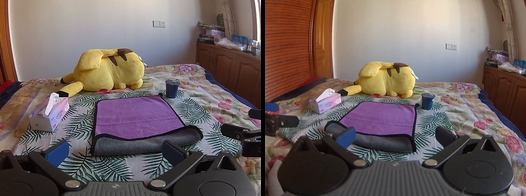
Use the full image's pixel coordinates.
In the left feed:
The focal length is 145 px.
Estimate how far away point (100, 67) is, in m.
0.702
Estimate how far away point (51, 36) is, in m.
1.454
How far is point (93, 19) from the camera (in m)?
1.424
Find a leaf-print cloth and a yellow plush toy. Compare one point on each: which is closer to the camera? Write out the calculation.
Leaf-print cloth: pixel (80, 120), depth ≈ 47.6 cm
Yellow plush toy: pixel (111, 70), depth ≈ 72.8 cm
Comparison: 47.6 < 72.8
Closer to the camera: leaf-print cloth
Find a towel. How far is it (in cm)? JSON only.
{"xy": [134, 117], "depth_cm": 47.3}
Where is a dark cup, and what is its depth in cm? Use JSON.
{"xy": [172, 88], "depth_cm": 58.2}
